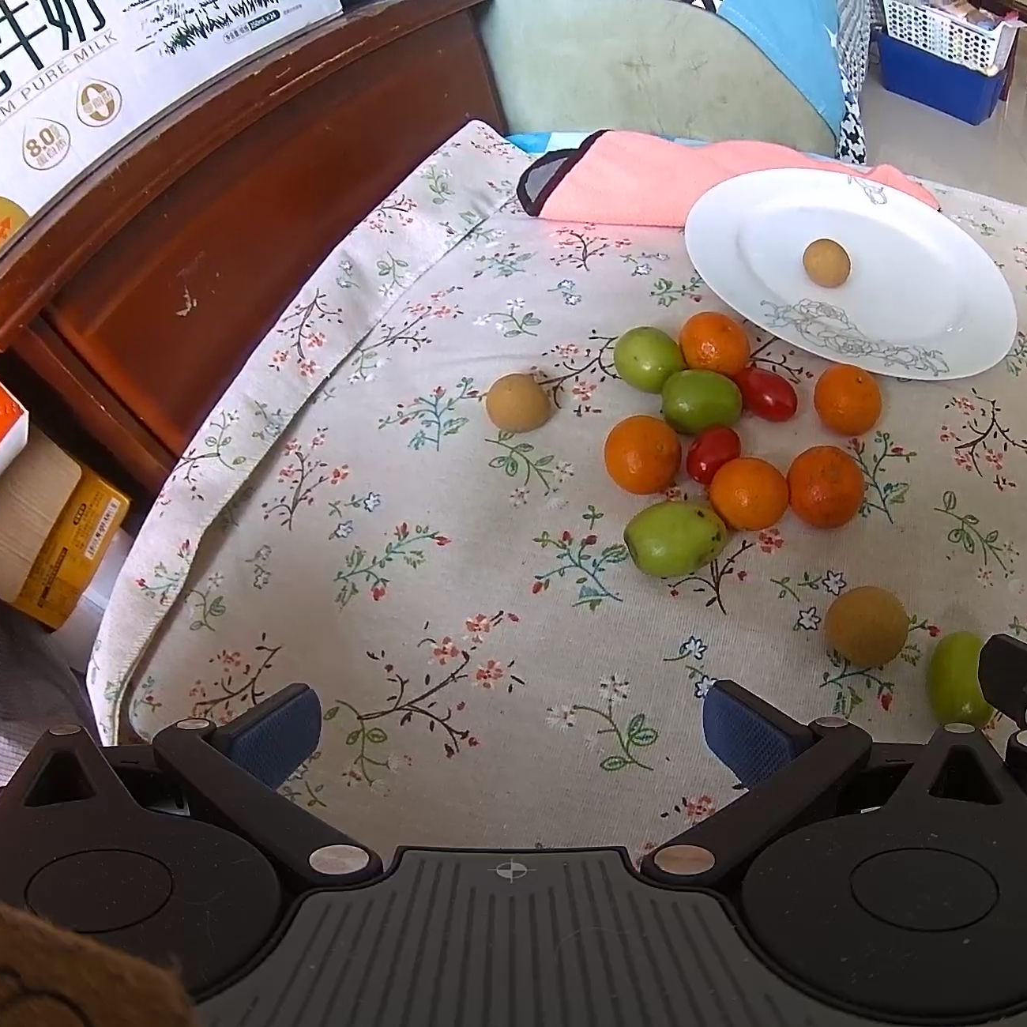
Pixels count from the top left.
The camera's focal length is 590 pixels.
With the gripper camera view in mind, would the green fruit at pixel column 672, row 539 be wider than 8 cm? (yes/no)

no

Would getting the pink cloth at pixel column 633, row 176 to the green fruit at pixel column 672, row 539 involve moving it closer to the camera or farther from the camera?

closer

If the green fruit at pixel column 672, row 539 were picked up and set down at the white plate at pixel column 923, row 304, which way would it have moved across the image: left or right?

right

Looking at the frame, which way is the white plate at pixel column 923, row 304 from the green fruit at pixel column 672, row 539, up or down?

up

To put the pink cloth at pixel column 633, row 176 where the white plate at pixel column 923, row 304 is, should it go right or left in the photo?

right

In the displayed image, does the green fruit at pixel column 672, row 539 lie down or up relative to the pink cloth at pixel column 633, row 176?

down

